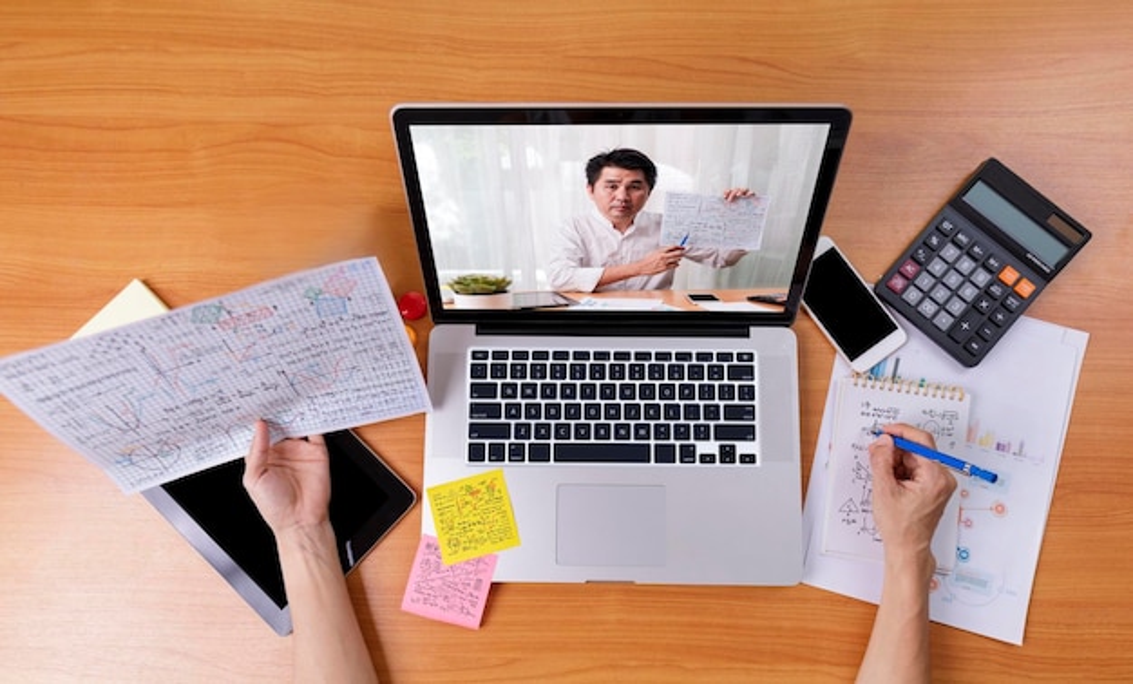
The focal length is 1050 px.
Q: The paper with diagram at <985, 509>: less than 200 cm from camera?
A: Yes
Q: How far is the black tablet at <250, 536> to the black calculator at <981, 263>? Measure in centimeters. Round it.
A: About 74 cm.
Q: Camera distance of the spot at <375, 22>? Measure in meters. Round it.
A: 1.08 m or so.
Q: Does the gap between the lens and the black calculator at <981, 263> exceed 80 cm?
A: Yes
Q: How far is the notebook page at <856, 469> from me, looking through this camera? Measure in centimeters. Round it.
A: About 99 cm from the camera.
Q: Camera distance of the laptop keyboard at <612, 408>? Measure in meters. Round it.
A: I'd estimate 0.98 m.
